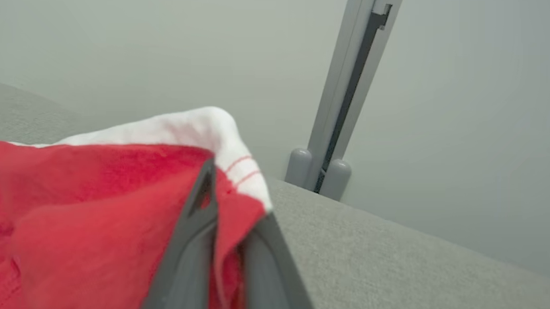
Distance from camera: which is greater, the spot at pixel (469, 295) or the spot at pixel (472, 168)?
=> the spot at pixel (472, 168)
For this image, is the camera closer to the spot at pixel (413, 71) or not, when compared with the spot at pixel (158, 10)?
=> yes
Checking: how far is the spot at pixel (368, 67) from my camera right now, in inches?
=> 19.5 in
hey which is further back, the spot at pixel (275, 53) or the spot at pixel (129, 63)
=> the spot at pixel (129, 63)
